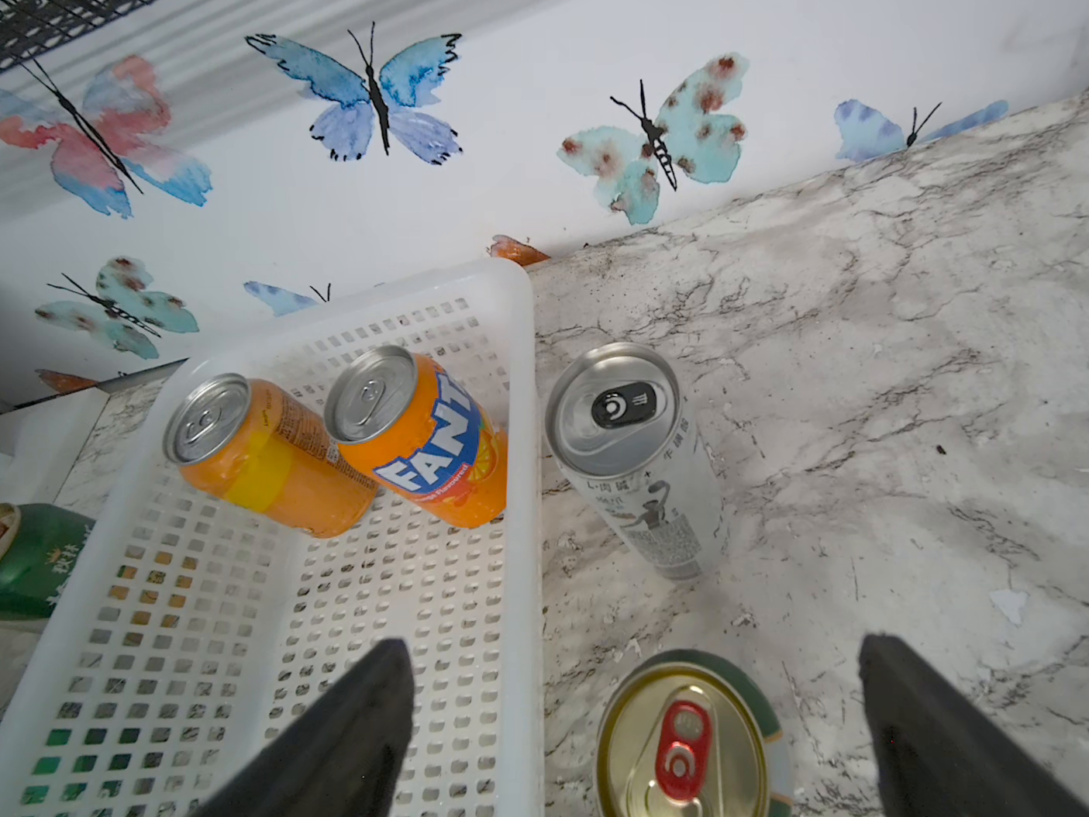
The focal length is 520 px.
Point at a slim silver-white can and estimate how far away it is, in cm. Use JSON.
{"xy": [622, 429], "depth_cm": 19.0}
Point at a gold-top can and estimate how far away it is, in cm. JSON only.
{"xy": [694, 755], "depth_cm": 15.9}
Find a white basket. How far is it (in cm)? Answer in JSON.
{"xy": [214, 616], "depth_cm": 31.6}
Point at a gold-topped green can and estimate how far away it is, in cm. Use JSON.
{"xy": [8, 561], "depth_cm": 28.7}
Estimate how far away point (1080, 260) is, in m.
0.329
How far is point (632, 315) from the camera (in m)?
0.407
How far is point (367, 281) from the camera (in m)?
0.495
